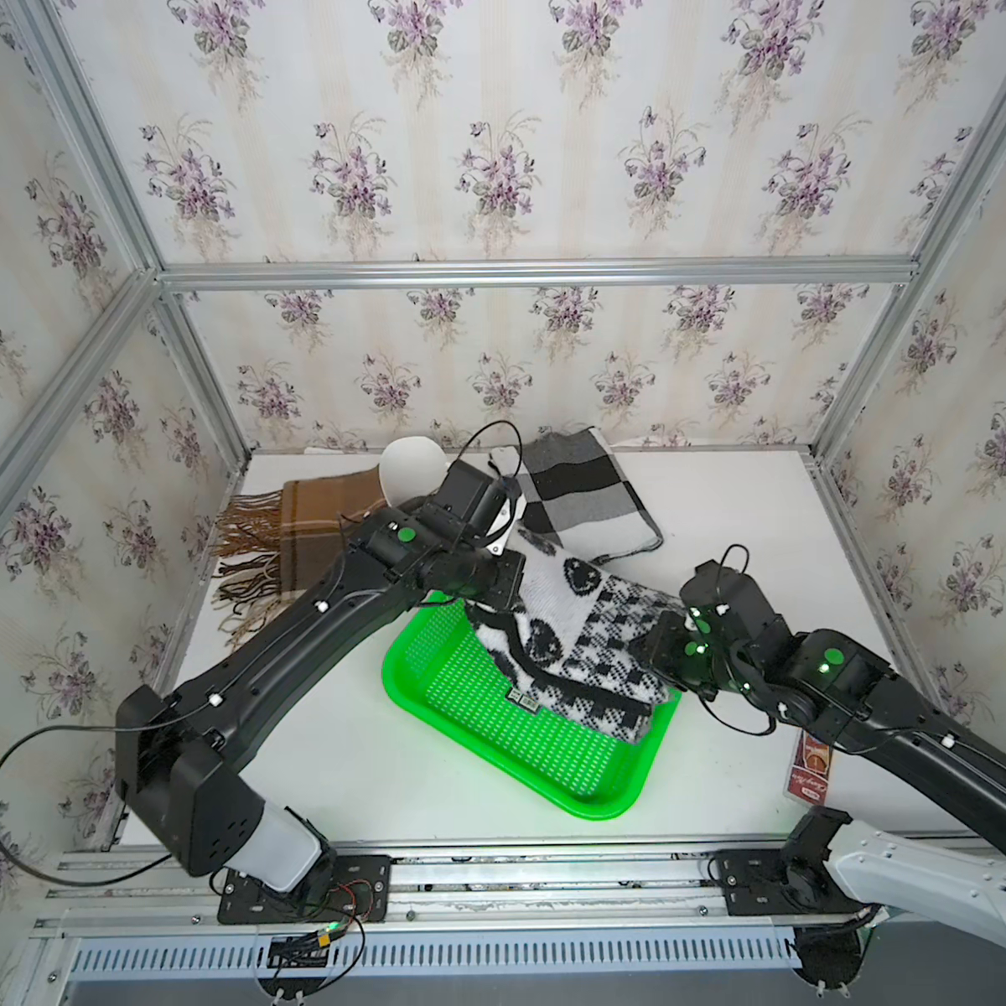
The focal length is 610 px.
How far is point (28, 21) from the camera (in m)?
0.70
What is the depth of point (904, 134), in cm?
84.8
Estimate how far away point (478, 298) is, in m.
1.03
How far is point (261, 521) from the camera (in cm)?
111.5
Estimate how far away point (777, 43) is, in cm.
77.5
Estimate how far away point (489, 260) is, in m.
0.98
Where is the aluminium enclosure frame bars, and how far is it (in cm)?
(168, 277), 95.5 cm
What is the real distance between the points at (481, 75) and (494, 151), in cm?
9.2
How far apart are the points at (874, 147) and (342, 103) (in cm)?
74.0
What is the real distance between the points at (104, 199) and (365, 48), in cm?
41.8
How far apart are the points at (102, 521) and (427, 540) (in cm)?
61.5
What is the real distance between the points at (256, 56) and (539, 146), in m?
0.38
